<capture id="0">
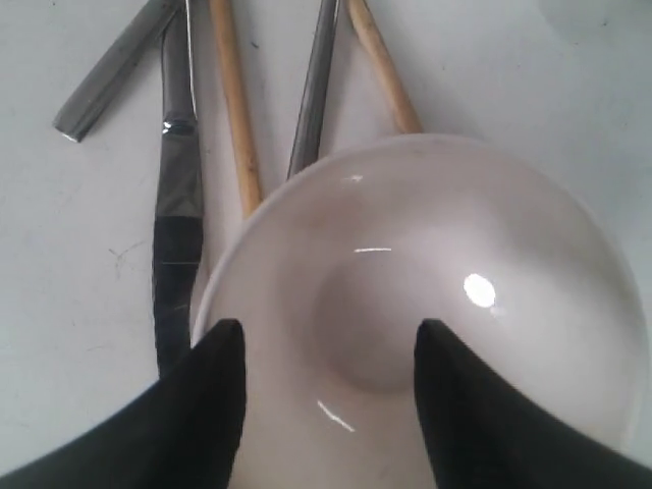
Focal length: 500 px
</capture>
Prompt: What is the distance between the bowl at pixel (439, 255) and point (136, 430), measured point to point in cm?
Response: Approx. 11.6 cm

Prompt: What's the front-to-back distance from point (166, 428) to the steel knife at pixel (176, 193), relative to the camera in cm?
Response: Approx. 8.4 cm

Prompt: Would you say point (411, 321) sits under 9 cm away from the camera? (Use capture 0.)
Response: No

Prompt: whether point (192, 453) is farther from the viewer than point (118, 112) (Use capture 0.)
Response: No

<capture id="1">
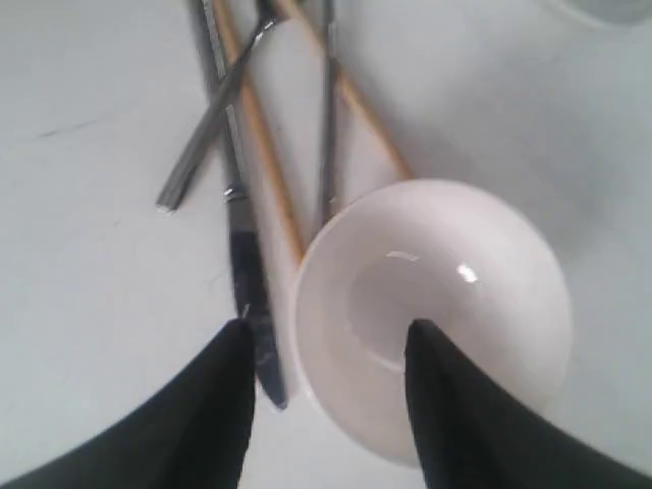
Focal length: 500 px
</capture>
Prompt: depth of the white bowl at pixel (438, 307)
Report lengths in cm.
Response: Approx. 23.0 cm

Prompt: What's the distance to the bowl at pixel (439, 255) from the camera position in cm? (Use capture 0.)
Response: Approx. 16.6 cm

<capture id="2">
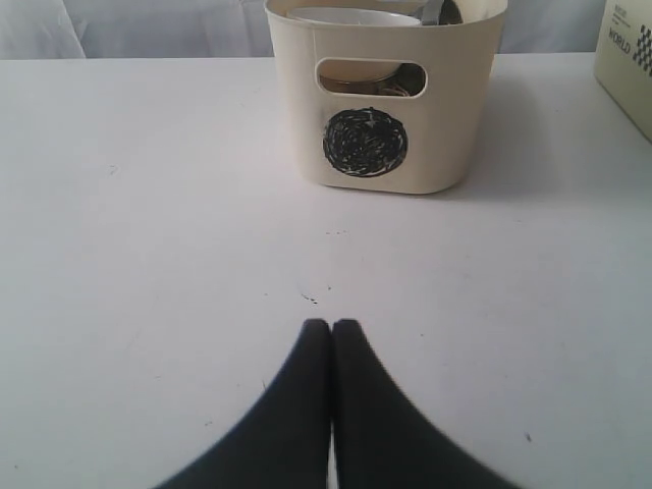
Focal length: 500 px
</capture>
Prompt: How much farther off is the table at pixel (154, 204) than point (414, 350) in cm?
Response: Approx. 13.2 cm

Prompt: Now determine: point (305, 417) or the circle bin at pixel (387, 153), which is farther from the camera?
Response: The circle bin at pixel (387, 153)

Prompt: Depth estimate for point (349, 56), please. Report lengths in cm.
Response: Approx. 34.5 cm

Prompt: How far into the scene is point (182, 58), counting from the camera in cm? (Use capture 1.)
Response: Approx. 23.3 cm

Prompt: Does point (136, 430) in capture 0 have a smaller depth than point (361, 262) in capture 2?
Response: Yes

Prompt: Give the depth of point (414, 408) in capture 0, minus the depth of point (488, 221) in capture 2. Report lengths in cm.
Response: -22.9 cm

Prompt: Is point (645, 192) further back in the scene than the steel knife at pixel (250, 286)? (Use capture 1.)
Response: Yes

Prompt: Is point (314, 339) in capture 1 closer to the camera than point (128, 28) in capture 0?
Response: No

